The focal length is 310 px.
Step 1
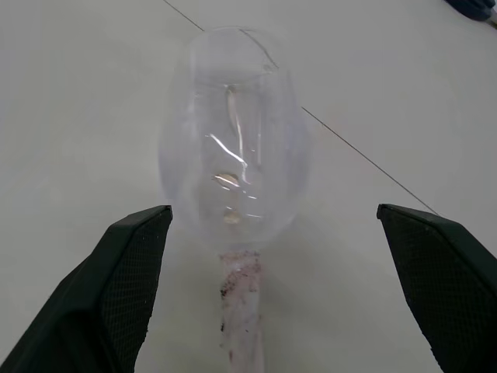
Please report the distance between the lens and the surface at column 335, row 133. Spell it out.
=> Two hundred thirty millimetres
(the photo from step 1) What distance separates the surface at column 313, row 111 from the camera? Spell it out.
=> Two hundred twenty-eight millimetres
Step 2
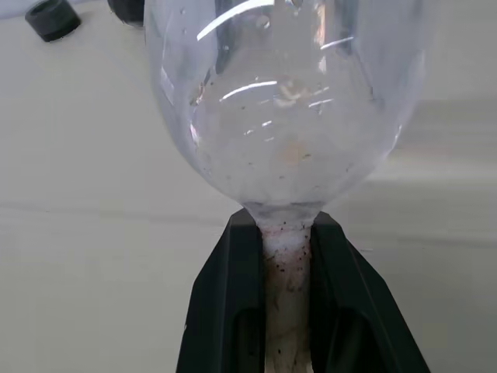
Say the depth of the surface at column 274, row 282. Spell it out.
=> Seventy millimetres
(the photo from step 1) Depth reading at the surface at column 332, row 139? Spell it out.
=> Two hundred twenty-six millimetres
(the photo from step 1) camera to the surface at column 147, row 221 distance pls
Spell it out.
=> Eighty-two millimetres
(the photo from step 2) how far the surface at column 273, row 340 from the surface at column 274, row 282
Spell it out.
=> Thirteen millimetres
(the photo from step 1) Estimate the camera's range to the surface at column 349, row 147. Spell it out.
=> Two hundred twenty-nine millimetres
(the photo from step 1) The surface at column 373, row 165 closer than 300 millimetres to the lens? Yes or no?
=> Yes
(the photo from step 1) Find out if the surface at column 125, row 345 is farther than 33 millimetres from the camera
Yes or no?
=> Yes
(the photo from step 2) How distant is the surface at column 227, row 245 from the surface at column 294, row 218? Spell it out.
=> Eighteen millimetres
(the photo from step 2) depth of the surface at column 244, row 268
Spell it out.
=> Sixty-three millimetres
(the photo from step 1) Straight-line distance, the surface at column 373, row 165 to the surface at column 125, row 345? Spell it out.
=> Two hundred twelve millimetres
